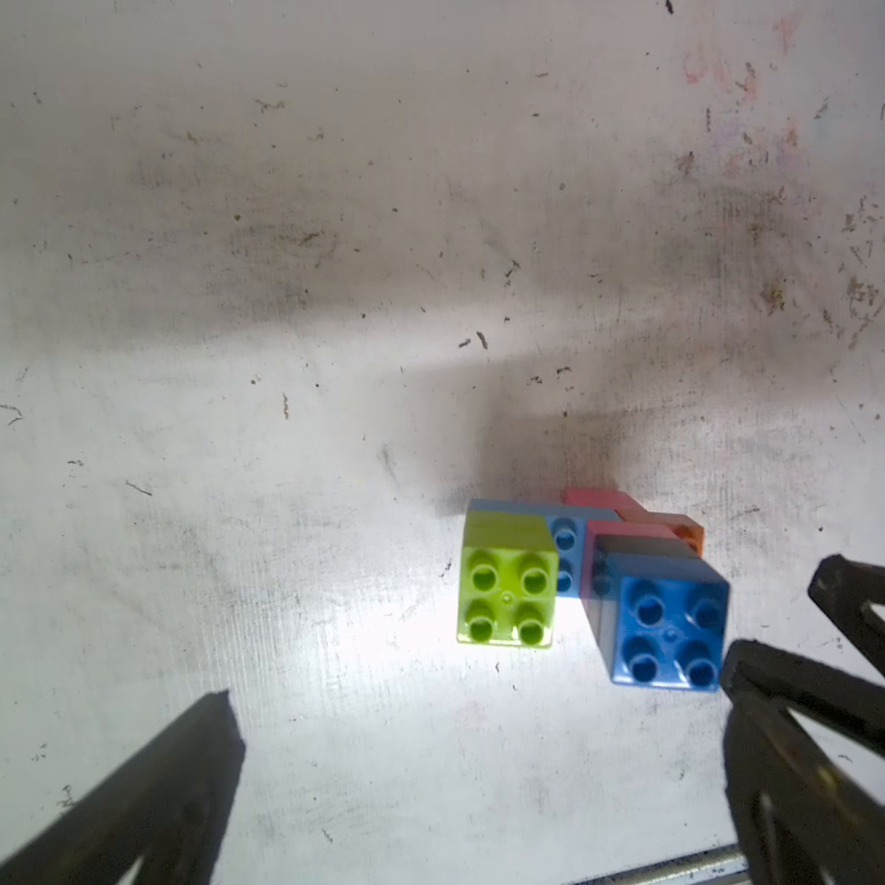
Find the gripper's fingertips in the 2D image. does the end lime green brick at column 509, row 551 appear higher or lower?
higher
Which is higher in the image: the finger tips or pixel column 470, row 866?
the finger tips
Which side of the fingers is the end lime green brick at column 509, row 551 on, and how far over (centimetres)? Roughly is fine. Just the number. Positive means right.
+1
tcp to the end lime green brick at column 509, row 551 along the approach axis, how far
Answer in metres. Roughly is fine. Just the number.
0.08
